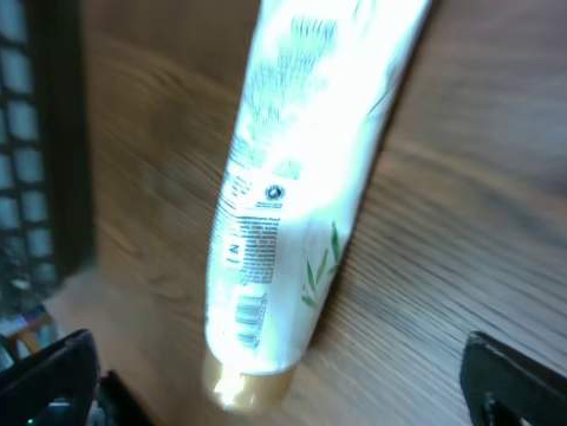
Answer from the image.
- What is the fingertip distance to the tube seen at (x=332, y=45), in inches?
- Roughly 3.9 inches
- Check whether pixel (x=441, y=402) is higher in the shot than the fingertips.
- No
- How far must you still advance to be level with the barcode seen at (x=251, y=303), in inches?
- Roughly 2.3 inches
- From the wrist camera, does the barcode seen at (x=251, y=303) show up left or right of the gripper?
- Left
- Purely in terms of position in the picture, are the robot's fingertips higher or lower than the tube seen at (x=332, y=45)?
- Lower
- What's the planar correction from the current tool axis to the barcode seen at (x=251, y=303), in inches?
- Left 0.5 inches and down 1.2 inches
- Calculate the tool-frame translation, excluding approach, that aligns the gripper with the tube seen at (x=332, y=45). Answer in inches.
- Right 0.7 inches and up 2.7 inches
